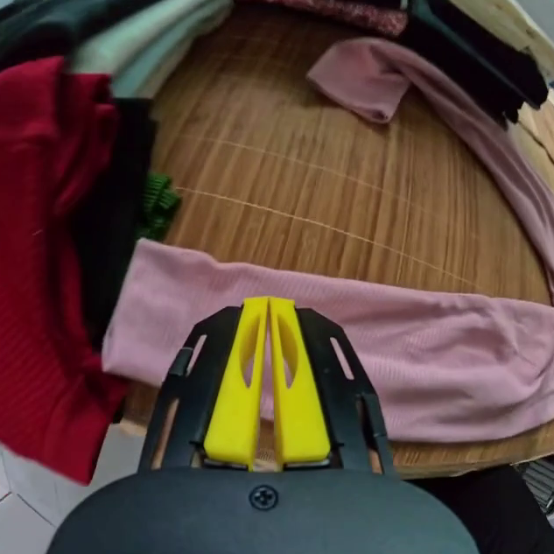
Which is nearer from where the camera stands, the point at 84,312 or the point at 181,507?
the point at 181,507

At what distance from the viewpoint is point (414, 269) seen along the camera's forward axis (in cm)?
30.7

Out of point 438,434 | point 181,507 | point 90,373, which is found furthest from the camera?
point 438,434

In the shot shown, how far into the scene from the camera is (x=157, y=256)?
0.236 metres

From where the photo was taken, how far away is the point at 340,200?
0.309 meters

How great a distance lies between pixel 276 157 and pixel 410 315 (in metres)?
0.266

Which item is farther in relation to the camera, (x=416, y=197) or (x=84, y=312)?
(x=416, y=197)

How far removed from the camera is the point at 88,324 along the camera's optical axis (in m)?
0.172

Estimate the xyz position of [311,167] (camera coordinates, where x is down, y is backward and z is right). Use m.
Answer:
(-0.146, -0.311, 0.046)

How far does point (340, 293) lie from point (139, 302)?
21.2cm

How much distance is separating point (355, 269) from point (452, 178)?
260 mm

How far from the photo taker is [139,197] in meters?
0.232

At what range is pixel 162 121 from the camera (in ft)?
0.978

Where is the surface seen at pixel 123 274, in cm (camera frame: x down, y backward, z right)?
(-0.6, -21.9, -15.3)

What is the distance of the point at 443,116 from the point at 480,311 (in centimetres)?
36.2

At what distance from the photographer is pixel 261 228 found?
11.48 inches

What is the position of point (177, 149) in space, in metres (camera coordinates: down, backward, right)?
(-0.176, -0.295, -0.132)

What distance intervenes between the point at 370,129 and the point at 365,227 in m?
0.171

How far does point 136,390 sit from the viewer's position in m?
0.241

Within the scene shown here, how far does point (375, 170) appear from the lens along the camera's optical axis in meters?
0.322

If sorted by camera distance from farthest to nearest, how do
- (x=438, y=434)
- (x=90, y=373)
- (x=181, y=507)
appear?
(x=438, y=434) → (x=90, y=373) → (x=181, y=507)

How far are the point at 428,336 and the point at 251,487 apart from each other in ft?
1.023

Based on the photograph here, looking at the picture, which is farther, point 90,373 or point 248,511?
point 90,373
